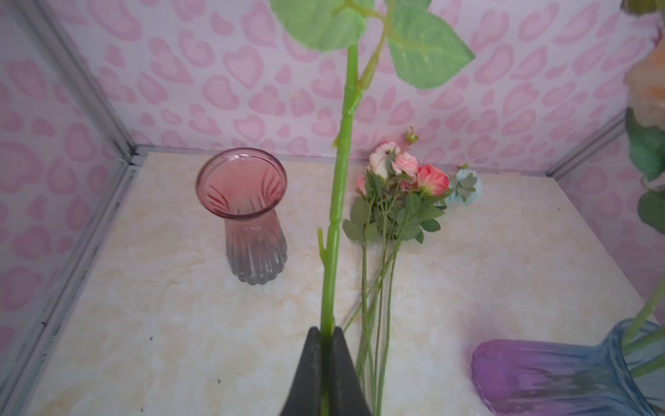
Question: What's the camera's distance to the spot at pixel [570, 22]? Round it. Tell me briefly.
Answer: Seen from the camera, the spot at pixel [570, 22] lies at a depth of 42 centimeters.

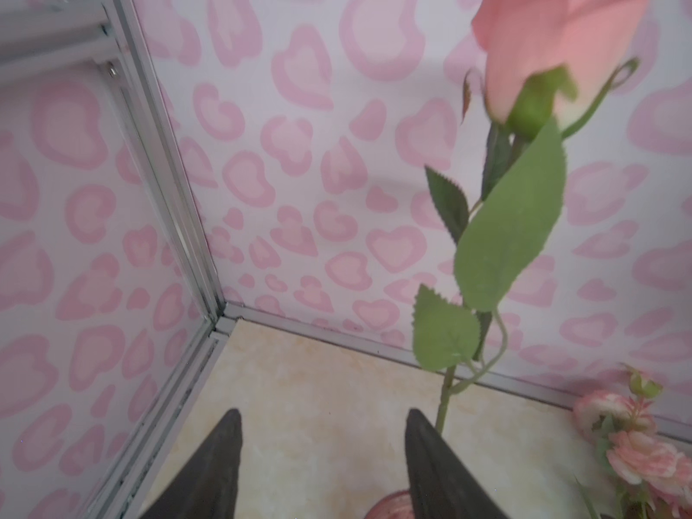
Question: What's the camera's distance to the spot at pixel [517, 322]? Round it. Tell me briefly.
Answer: Seen from the camera, the spot at pixel [517, 322] lies at a depth of 42 centimeters.

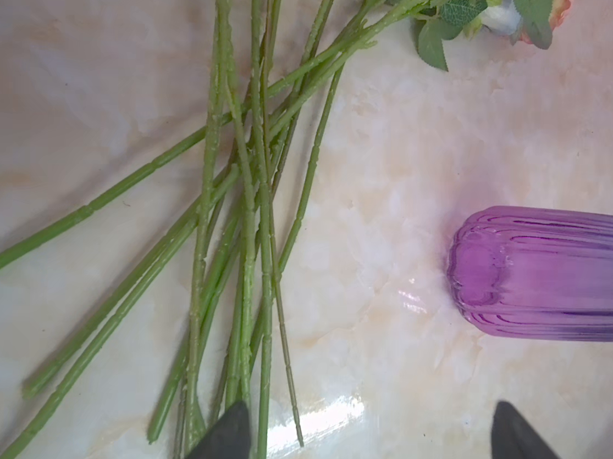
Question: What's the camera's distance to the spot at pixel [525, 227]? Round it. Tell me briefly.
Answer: Seen from the camera, the spot at pixel [525, 227] lies at a depth of 25 centimeters.

